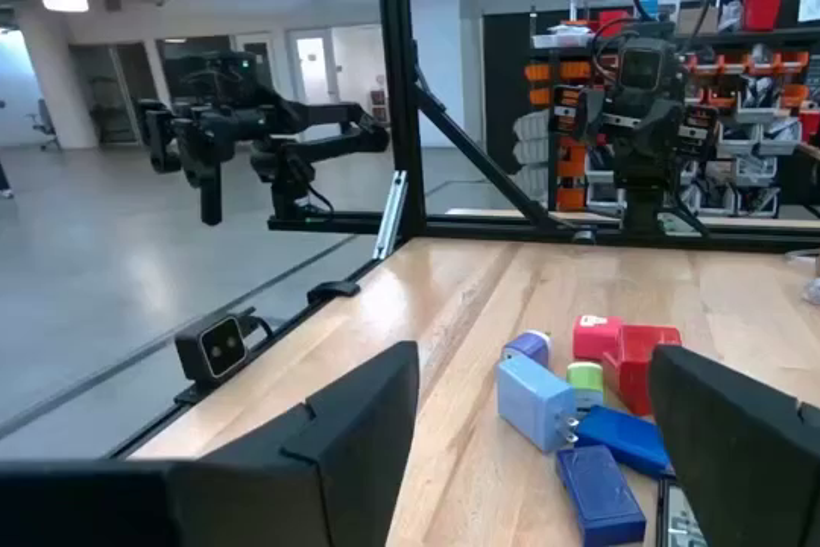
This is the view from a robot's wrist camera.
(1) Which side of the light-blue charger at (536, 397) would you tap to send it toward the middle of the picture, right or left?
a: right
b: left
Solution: a: right
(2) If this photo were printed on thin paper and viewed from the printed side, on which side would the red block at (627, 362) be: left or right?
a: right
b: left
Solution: a: right
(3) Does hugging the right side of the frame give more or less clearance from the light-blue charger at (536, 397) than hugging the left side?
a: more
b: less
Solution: b: less
